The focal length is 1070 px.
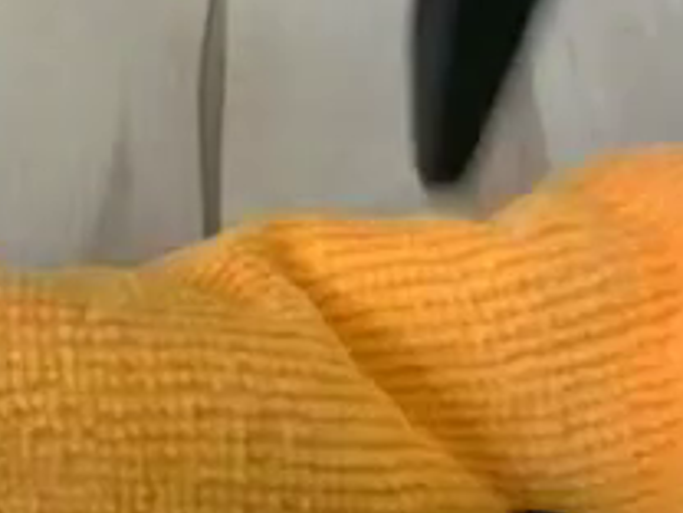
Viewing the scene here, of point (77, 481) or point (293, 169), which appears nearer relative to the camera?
point (77, 481)

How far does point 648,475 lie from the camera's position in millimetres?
107

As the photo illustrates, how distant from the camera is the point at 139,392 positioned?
0.308 feet

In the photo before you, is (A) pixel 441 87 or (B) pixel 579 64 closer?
(A) pixel 441 87

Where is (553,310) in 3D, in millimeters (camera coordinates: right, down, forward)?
(19, 5, 107)

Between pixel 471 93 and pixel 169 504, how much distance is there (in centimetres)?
4.7

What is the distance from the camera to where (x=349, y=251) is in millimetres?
106

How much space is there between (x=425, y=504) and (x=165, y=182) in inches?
2.49

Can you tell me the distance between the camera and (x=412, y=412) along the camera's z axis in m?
0.10

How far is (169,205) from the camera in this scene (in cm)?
14.3

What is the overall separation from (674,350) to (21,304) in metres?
0.06

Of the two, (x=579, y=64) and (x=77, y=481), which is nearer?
(x=77, y=481)

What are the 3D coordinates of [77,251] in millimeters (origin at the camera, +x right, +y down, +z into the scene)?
(-34, -1, 137)

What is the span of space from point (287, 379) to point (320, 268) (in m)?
0.01

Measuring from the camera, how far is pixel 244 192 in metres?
0.14

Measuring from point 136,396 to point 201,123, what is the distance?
0.07 m

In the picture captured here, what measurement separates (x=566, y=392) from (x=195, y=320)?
0.115 feet

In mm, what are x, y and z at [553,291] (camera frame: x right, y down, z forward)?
(19, 4, 108)

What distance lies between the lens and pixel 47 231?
13.9 cm

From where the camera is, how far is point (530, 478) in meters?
0.11

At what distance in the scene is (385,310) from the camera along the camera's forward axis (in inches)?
4.14
